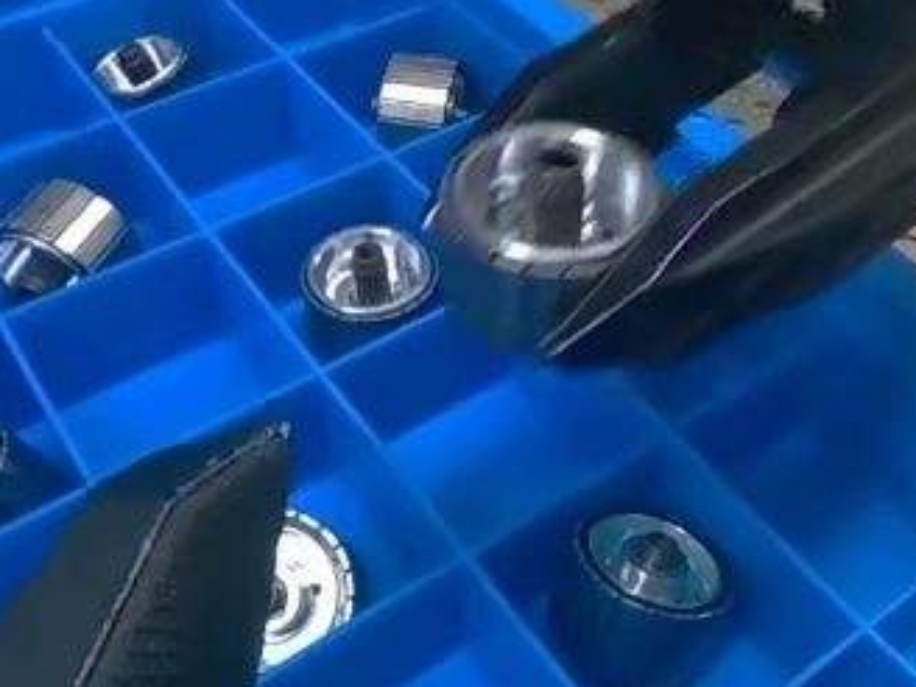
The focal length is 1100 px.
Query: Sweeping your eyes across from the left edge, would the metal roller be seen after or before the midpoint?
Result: before
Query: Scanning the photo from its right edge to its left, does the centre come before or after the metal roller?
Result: before
